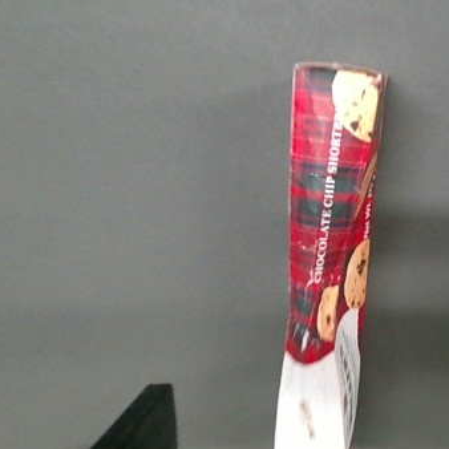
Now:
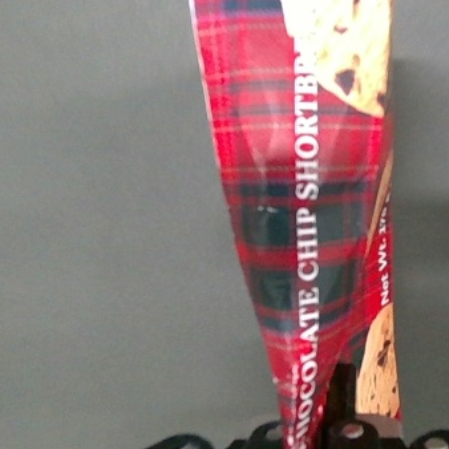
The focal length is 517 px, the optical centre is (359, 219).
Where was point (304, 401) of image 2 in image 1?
moved
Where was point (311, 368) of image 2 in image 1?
moved
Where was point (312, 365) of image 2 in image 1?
moved
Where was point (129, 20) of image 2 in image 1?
[173, 12]
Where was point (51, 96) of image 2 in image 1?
[111, 68]
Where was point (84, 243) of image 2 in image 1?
[131, 183]
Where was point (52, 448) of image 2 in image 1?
[98, 347]
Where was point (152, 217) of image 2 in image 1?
[184, 164]
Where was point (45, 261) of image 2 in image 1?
[100, 196]
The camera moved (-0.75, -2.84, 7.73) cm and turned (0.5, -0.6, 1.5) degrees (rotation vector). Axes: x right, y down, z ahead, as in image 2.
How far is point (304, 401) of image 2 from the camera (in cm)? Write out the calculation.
Match in image 1: it moved, so can't triangulate
Depth by eye ≈ 10.3 cm
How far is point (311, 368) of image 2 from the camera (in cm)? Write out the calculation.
Match in image 1: it moved, so can't triangulate
Depth by eye ≈ 10.1 cm
